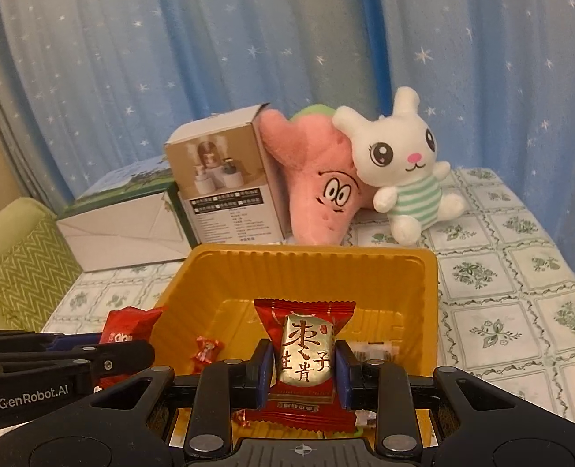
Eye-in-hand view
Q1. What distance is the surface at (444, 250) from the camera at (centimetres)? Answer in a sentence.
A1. The camera is 37.7 cm from the surface at (444, 250).

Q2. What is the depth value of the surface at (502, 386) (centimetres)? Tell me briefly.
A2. 21.8 cm, roughly.

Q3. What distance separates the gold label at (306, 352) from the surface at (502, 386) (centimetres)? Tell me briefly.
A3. Somewhere around 22.0 cm.

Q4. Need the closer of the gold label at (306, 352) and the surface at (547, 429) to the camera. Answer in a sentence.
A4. That's the surface at (547, 429).

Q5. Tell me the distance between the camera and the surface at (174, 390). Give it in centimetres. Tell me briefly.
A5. Looks like 8.1 cm.

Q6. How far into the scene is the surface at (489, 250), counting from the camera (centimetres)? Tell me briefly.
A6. About 35.4 cm.

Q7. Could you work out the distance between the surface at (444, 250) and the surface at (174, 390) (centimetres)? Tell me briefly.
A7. Around 37.3 cm, point to point.

